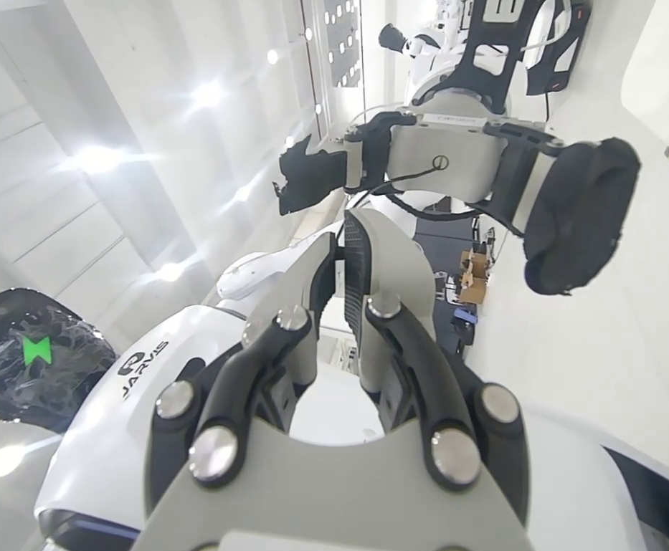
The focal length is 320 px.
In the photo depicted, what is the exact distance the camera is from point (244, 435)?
0.069 m

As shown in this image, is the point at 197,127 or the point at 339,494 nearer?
the point at 339,494

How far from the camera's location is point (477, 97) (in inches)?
7.47

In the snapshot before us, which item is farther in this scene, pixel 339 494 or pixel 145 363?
pixel 145 363

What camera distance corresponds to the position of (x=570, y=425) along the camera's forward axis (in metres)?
0.382

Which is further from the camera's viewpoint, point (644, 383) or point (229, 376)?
point (644, 383)

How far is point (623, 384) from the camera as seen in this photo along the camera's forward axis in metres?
1.489

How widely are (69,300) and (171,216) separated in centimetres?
173.0

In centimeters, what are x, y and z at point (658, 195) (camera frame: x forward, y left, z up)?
(131.3, -139.1, 34.9)

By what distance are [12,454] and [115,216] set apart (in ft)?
9.674

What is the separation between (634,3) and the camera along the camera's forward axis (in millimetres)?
1479

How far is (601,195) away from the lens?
0.342ft

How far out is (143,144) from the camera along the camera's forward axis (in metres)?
4.381

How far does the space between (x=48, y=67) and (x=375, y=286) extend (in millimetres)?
5371

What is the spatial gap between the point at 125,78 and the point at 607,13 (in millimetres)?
5111

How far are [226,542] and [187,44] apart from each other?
608.2cm

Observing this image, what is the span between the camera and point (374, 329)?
0.288ft

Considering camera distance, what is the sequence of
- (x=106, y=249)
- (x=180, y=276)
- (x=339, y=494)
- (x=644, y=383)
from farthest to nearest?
(x=180, y=276) → (x=106, y=249) → (x=644, y=383) → (x=339, y=494)

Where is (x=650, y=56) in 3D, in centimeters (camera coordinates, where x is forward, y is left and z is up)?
(38.6, -42.9, 29.7)

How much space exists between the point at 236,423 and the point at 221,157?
20.408 ft

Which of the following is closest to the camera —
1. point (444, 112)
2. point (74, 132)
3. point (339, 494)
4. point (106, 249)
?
point (339, 494)

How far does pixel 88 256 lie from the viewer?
14.865ft

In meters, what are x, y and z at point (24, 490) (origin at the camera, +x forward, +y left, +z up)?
(4.155, 3.571, -2.410)
